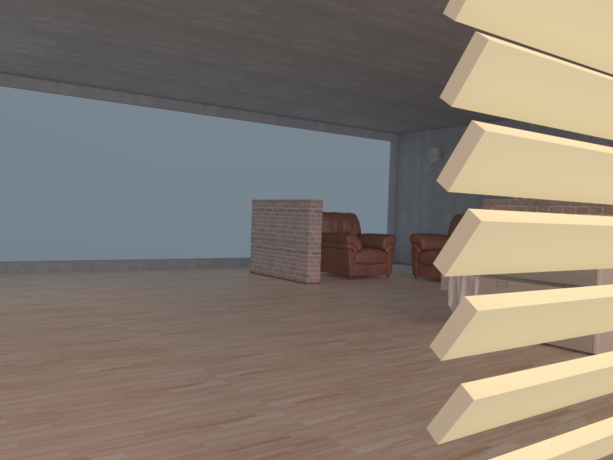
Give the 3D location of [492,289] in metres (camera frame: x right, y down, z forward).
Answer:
(1.35, 0.43, 4.20)

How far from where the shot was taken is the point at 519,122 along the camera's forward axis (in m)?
8.92

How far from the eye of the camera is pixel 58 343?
3605 mm

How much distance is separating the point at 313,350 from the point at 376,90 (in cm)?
447

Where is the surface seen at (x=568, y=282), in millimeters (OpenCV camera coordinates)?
(1788, 359, 3955)

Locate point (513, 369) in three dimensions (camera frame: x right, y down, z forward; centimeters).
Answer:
(122, 82, 341)

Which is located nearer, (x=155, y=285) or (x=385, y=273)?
(x=155, y=285)

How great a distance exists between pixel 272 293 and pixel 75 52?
3.27 m

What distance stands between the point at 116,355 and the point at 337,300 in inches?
114

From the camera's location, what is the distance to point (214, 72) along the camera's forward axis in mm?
6647

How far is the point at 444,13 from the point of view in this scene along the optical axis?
443mm

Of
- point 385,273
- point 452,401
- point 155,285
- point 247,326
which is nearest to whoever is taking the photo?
point 452,401

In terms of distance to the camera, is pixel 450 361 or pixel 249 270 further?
pixel 249 270

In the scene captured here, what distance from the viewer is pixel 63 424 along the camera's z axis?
2.28 m

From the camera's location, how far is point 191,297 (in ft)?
19.0

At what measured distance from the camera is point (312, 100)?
26.5 ft

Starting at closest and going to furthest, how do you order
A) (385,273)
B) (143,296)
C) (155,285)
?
(143,296)
(155,285)
(385,273)

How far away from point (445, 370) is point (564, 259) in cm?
296

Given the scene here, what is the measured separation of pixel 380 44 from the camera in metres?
5.36

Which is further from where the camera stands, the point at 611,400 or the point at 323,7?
the point at 323,7

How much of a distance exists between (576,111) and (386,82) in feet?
21.6

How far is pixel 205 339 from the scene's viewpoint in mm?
3870

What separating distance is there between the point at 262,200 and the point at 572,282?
483cm
